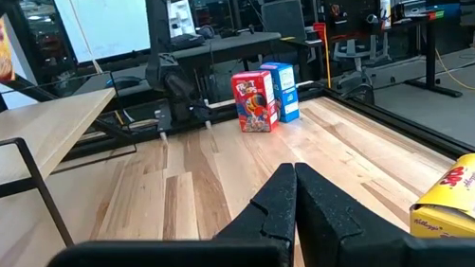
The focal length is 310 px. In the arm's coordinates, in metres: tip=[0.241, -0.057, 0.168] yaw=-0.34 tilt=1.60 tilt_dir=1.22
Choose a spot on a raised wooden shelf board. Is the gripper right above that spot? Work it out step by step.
Raised wooden shelf board: at (45, 127)
Going straight down, the gripper lands: below the picture
Offset right in the picture ≈ -0.318 m
Offset up in the picture ≈ 0.286 m
Picture right, in the arm's axes = (cos(yaw), sin(yaw)) = (cos(-0.34), sin(-0.34)) = (0.943, -0.333)
Picture up, in the arm's axes = (-sin(yaw), cos(yaw)) = (0.333, 0.943)
Move = offset right × picture right + offset up × picture up = -0.318 × (0.943, -0.333) + 0.286 × (0.333, 0.943) = (-0.205, 0.376) m
Goal = tip + move = (0.241, -0.057) + (-0.205, 0.376) = (0.036, 0.319) m
Distance to move = √((-0.205)² + 0.376²) = 0.428 m
Lined up (within 0.02 m)? 0.428 ≥ 0.02, so no
